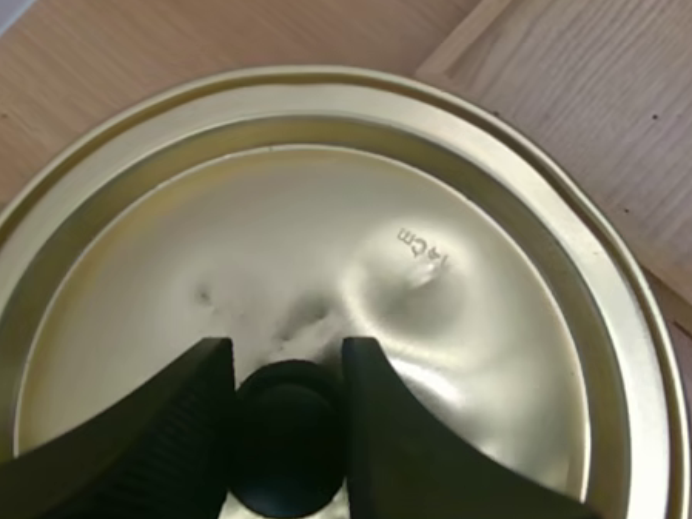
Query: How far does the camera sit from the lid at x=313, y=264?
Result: 0.146m
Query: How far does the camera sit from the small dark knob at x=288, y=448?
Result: 0.120m
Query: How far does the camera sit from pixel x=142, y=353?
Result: 0.148m
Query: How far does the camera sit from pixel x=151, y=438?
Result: 0.085m
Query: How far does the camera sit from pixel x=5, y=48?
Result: 0.242m
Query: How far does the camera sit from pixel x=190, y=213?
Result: 0.147m
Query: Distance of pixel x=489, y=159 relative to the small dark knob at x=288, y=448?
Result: 0.077m
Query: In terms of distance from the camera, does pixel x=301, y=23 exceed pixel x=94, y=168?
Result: yes
